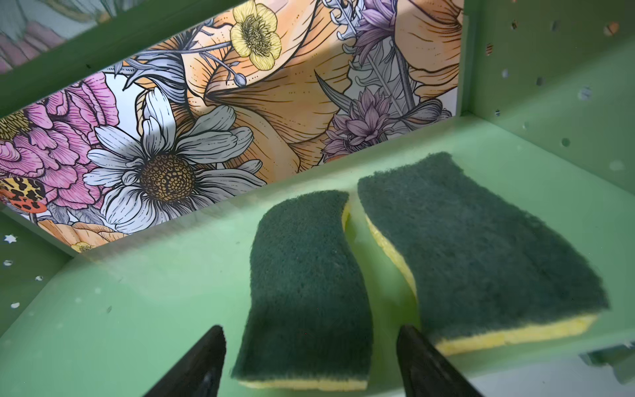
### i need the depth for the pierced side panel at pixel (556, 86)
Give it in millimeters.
142 mm

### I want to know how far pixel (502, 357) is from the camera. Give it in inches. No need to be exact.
4 in

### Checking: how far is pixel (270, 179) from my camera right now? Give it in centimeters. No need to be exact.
38 cm

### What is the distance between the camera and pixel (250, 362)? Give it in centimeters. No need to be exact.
10 cm

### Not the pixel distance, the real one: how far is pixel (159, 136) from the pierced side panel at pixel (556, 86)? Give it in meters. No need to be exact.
0.43 m

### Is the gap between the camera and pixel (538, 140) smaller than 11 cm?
no

